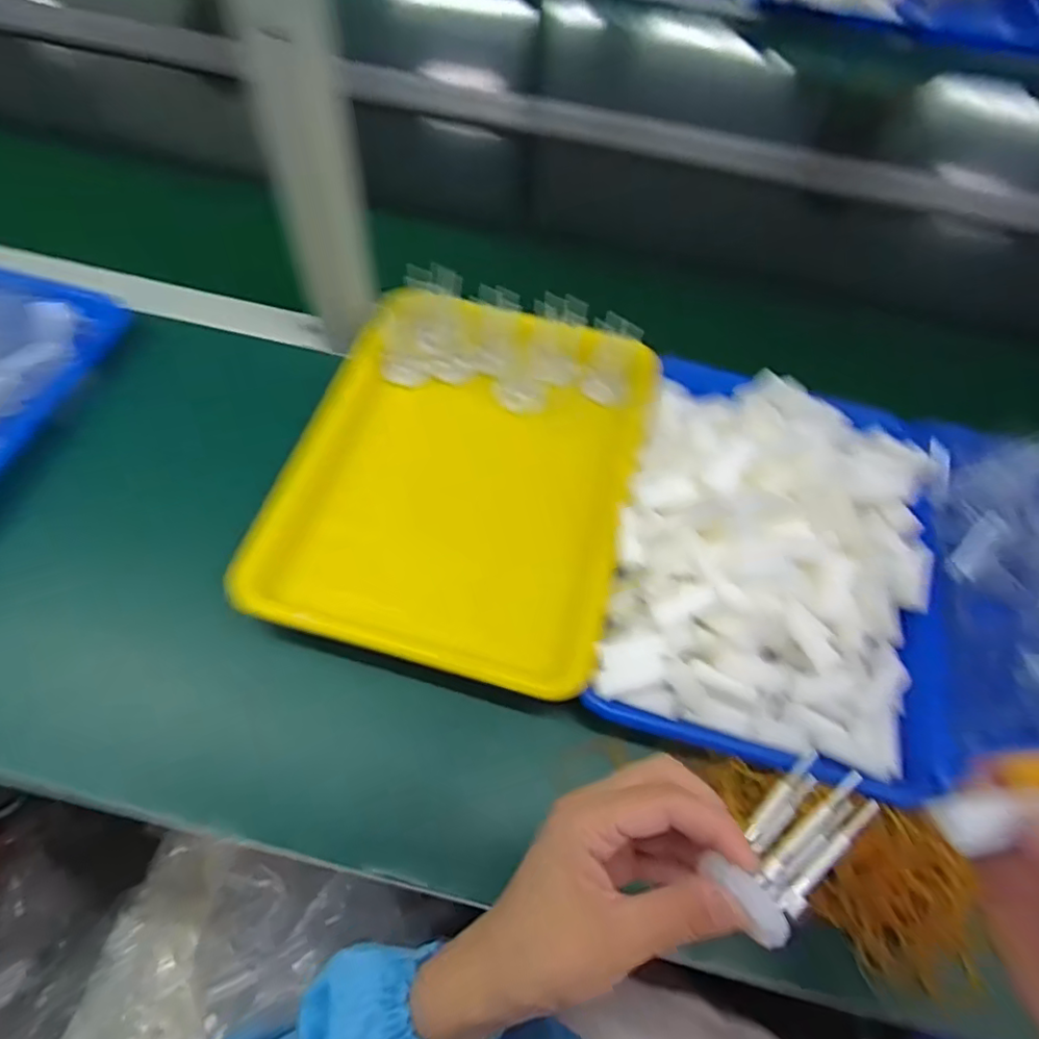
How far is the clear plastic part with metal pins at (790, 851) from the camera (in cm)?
26.2
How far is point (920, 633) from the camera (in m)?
0.429
